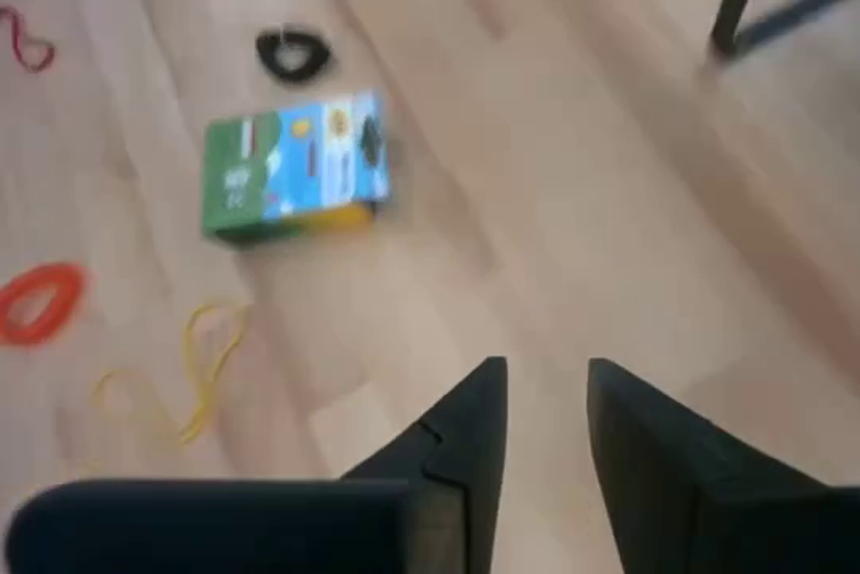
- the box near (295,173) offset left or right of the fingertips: 0.133 meters left
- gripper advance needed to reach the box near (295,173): 0.207 meters
